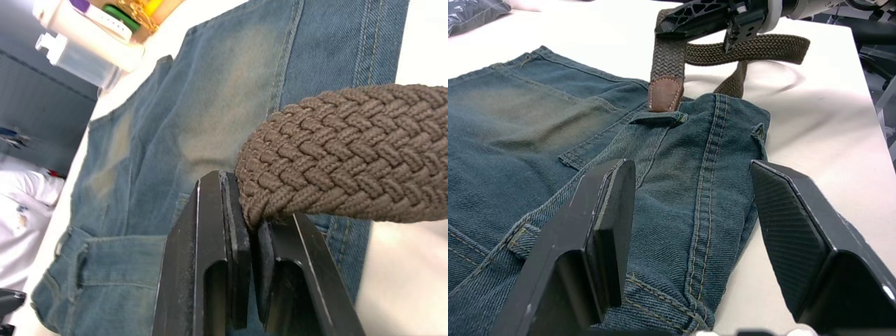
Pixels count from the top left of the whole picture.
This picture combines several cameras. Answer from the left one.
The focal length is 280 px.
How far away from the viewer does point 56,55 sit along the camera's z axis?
0.593 m

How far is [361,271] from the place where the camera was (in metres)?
0.114

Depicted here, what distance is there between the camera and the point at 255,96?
22.8 centimetres

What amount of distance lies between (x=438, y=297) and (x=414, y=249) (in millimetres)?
16

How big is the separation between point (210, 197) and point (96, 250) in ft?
0.877

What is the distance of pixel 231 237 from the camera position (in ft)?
0.199

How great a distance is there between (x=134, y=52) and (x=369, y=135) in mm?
589

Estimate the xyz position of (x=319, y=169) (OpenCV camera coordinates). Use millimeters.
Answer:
(22, 1, 61)

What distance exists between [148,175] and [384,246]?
0.231m

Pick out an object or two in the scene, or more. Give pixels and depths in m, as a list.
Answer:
- braided belt (336,168): 0.060 m

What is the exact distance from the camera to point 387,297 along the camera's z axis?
0.102 meters

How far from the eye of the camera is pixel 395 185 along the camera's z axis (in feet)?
0.185

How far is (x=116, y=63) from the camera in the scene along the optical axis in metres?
0.579

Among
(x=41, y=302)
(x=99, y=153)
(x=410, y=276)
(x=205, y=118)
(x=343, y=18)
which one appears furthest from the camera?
(x=99, y=153)

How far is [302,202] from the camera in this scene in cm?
6.0

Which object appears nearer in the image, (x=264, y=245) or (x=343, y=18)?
(x=264, y=245)

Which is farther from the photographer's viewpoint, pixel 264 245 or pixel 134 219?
pixel 134 219

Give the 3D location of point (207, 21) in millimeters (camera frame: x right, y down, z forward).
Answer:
(-16, -189, 356)
